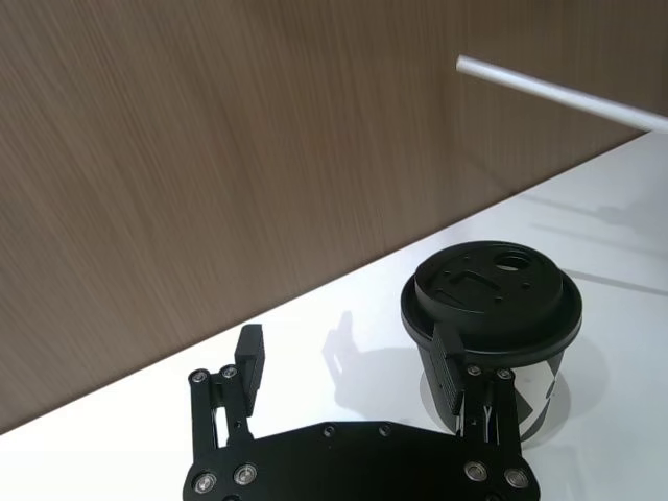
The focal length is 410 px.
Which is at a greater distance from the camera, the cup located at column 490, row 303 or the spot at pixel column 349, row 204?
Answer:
For the cup located at column 490, row 303 versus the spot at pixel column 349, row 204, the deeper object is the spot at pixel column 349, row 204.
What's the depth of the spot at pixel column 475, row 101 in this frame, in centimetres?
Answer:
Measured from the camera, the spot at pixel column 475, row 101 is 40.1 centimetres away.
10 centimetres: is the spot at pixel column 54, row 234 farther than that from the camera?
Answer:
Yes.
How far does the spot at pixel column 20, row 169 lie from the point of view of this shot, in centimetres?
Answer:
In camera coordinates, the spot at pixel column 20, row 169 has a depth of 27.3 centimetres.
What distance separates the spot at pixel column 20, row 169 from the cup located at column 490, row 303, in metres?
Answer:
The real-world distance between the spot at pixel column 20, row 169 and the cup located at column 490, row 303 is approximately 0.305 metres.
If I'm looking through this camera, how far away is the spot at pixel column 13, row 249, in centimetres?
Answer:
Measured from the camera, the spot at pixel column 13, row 249 is 29.3 centimetres away.
